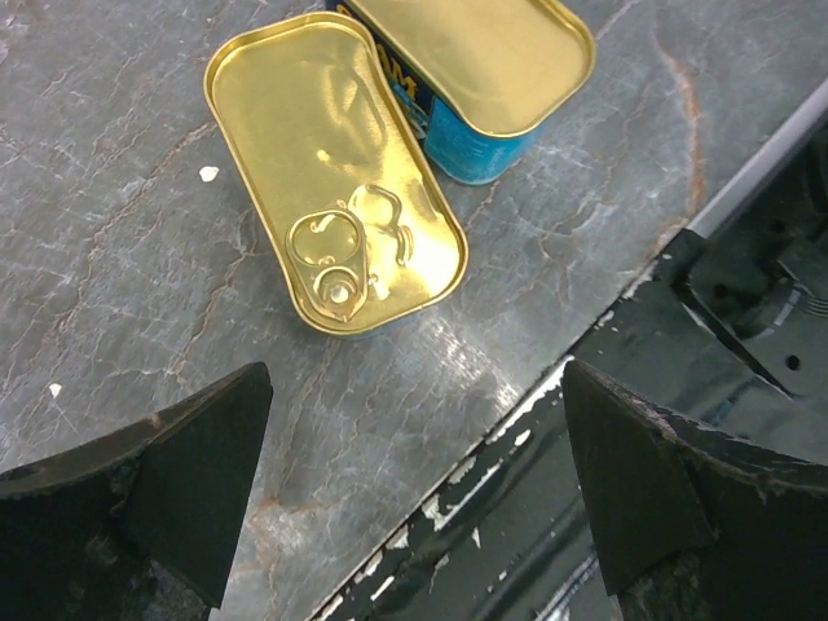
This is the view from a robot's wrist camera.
Q1. What would you say the width of the gold tin at 364,229 is?
A1. 5.2 centimeters

Q2. How much is the distance from the oval tin at 481,70 to the gold tin at 364,229?
A2. 6.6 centimeters

Q3. how big is the gold tin at 364,229 lengthwise
A3. 10.0 centimeters

